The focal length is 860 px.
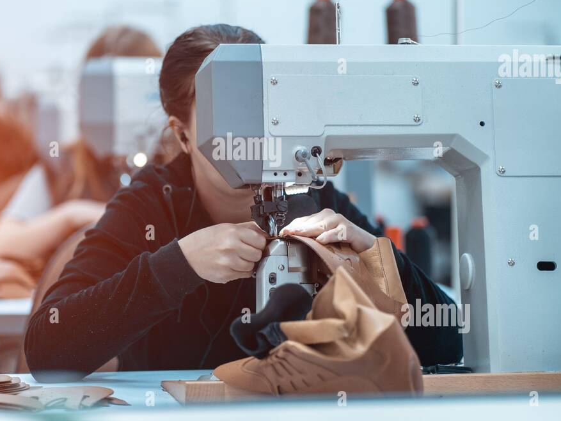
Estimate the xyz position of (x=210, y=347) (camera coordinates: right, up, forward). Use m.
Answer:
(-0.13, -0.25, 1.58)

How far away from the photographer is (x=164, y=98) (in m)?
1.53

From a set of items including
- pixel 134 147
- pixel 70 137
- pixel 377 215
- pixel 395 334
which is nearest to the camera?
pixel 395 334

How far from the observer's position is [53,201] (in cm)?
297

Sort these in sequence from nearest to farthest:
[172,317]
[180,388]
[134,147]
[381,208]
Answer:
[180,388] → [172,317] → [134,147] → [381,208]

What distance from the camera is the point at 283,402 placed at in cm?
79

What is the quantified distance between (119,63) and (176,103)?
1.04 meters

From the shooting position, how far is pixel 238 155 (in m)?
1.15

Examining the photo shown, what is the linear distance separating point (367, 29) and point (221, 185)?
46 cm

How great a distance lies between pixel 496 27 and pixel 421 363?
547 millimetres

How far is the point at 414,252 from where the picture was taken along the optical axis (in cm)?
224

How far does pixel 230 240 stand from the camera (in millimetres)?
1173

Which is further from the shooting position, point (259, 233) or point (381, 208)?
point (381, 208)

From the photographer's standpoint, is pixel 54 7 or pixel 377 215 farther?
pixel 54 7

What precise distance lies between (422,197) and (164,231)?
458 cm

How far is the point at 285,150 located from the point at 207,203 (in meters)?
0.43

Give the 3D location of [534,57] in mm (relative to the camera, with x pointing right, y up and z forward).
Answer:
(356, 214, 1215)

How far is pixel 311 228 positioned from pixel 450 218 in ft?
14.8

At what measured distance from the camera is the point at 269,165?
1.16 m

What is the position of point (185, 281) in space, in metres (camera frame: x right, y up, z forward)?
(-0.14, -0.10, 1.24)

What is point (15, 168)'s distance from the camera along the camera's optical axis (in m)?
4.71

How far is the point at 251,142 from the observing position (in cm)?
115

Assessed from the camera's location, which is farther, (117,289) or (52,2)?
(52,2)
